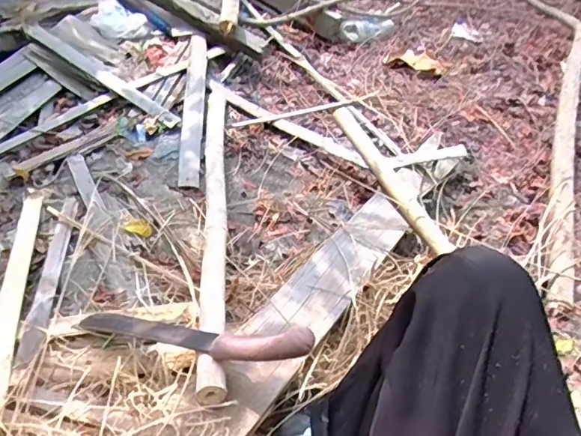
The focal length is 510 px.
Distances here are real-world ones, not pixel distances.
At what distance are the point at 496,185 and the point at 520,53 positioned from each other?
847 millimetres

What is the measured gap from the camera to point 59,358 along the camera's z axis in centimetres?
78.6

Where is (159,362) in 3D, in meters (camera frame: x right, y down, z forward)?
(-0.202, 0.223, 0.793)

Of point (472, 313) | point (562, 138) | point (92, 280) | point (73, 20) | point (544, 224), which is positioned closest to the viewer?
point (472, 313)

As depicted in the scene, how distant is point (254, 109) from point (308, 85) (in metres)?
0.254

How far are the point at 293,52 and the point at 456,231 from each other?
0.859m

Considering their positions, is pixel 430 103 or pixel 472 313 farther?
pixel 430 103

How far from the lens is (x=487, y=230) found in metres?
1.103

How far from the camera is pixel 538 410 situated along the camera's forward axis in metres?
0.388

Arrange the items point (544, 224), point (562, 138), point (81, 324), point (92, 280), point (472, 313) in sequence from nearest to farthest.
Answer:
point (472, 313)
point (81, 324)
point (92, 280)
point (544, 224)
point (562, 138)

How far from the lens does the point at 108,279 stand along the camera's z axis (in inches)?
35.34

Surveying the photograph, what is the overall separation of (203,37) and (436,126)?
0.713 metres

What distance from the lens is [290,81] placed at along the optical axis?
5.044 ft

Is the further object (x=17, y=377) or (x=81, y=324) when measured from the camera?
(x=81, y=324)

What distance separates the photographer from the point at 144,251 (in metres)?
0.970

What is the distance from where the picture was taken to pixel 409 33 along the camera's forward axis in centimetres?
190.3

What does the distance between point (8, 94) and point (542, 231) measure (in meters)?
1.245

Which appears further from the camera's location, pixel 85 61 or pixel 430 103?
pixel 430 103

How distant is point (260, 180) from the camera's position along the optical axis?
1179mm

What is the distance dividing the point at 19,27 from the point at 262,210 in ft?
2.696

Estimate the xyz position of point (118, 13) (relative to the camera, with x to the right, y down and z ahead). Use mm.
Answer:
(-522, -620, 1558)

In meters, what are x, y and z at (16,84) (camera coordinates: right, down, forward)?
(-0.667, -0.326, 1.249)

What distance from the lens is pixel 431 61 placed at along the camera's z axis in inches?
67.62
